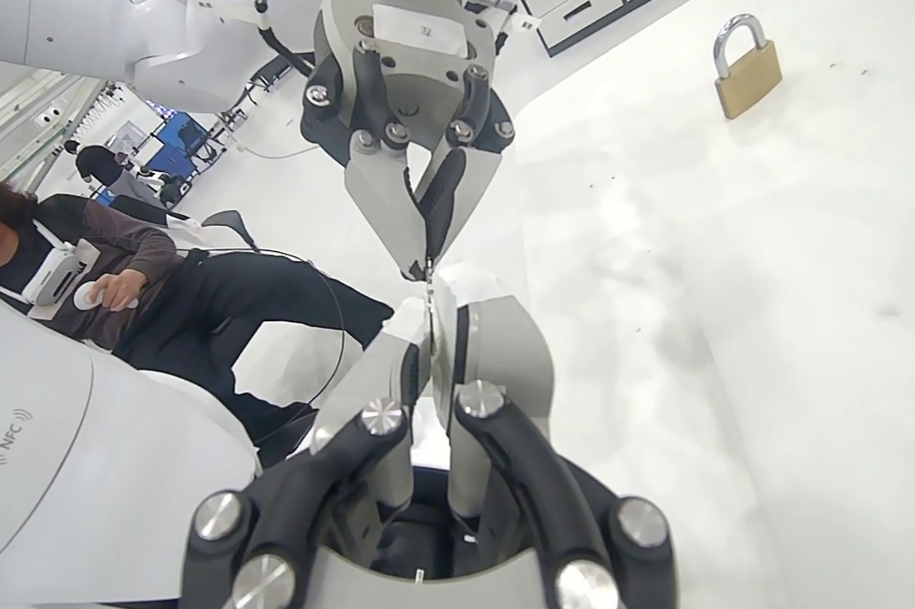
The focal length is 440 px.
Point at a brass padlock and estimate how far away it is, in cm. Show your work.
Position in the image: (753, 76)
Opposite edges: (716, 71), (777, 56)
Size in the image = sqrt((777 - 716)**2 + (71 - 56)**2) = 63 px
Actual size ~ 4.0 cm
Depth = focal length * actual size / size in the image = 440 * 4.0 / 63 = 27.9 cm
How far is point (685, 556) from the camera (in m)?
0.186
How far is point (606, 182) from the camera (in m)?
0.350
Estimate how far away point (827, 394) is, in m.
0.183
